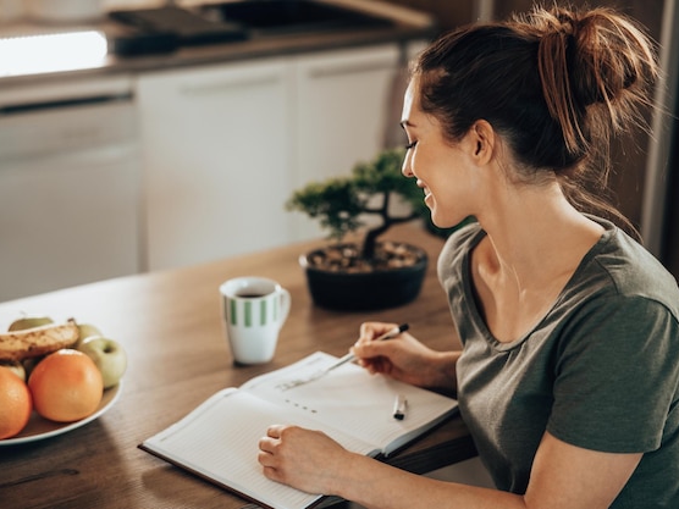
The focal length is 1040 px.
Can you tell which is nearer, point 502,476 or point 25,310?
point 502,476

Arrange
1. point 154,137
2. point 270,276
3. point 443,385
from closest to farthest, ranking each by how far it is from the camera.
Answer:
point 443,385 → point 270,276 → point 154,137

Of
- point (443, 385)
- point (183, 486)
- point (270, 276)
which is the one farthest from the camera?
point (270, 276)

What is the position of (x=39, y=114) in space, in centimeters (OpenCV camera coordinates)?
(-87, -41, 303)

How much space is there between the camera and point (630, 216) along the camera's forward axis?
9.08 ft

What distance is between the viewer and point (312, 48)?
3.48 m

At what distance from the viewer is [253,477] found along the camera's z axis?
129 cm

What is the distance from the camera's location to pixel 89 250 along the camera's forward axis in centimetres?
329

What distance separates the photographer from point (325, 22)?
3.83m

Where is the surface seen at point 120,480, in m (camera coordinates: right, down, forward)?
(-0.27, 0.28, 1.28)

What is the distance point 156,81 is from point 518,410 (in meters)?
2.19

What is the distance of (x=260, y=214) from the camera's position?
142 inches

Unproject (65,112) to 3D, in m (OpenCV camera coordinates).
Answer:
(-0.80, -0.42, 3.07)

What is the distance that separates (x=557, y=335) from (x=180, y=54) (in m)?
2.28

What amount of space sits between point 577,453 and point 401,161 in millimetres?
788

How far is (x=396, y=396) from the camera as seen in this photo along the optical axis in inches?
59.4

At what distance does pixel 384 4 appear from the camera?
3.96 m

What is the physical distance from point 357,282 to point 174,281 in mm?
380

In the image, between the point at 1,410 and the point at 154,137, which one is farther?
the point at 154,137

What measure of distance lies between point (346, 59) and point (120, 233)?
96 centimetres

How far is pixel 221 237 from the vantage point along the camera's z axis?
3569 millimetres

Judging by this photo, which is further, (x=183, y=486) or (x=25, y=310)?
(x=25, y=310)

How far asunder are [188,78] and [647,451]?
2371 millimetres
